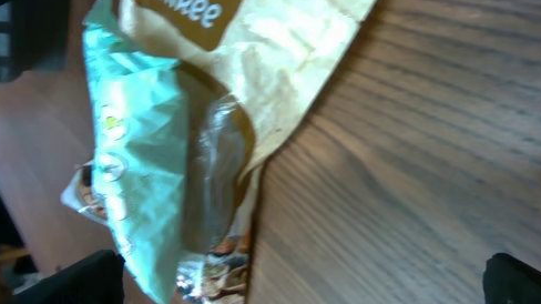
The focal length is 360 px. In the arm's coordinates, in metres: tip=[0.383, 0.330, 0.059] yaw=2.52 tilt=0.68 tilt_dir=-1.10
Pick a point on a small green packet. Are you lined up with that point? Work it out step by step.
Small green packet: at (140, 102)
Spot straight below the gripper: (406, 207)
Gap right in the image ≈ -0.068 m
Gap up in the image ≈ 0.042 m
Image right, in the arm's axes = (cos(yaw), sin(yaw)) = (cos(2.52), sin(2.52)) = (-0.813, 0.582)
Image up, in the arm's axes = (-sin(yaw), cos(yaw)) = (-0.582, -0.813)
Move = gap right × image right + gap up × image up = -0.068 × (-0.813, 0.582) + 0.042 × (-0.582, -0.813) = (0.031, -0.074) m
New position = tip + move = (0.383, 0.330) + (0.031, -0.074) = (0.414, 0.256) m
Distance to move = √(0.031² + (-0.074)²) = 0.080 m
Lined up (within 0.02 m)? 0.080 ≥ 0.02, so no
